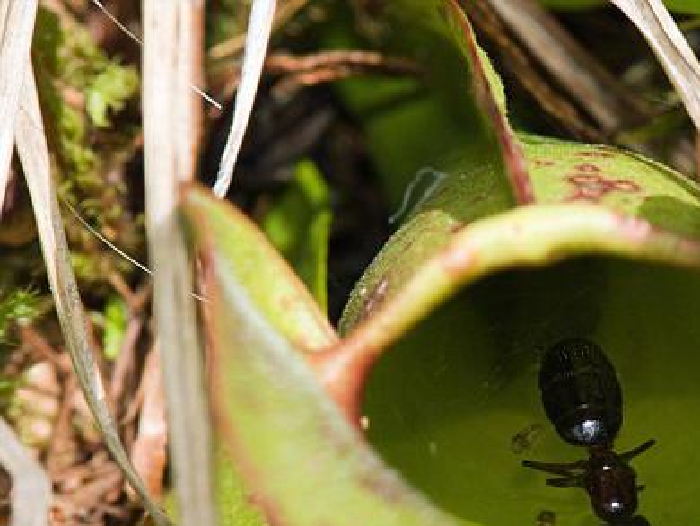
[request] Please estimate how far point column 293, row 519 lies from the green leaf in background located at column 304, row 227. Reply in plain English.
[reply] The real-world distance between point column 293, row 519 and the green leaf in background located at column 304, row 227 is approximately 5.0 centimeters.
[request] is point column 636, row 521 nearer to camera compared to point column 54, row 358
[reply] yes
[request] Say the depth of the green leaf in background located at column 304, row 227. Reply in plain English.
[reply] Measured from the camera, the green leaf in background located at column 304, row 227 is 12.5 centimeters away.
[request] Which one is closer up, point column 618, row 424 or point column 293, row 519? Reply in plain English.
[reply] Point column 618, row 424 and point column 293, row 519 differ in depth, and the closer of them is point column 293, row 519.
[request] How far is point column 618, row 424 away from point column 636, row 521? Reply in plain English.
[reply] Going straight from point column 618, row 424 to point column 636, row 521 covers 0.7 centimeters.
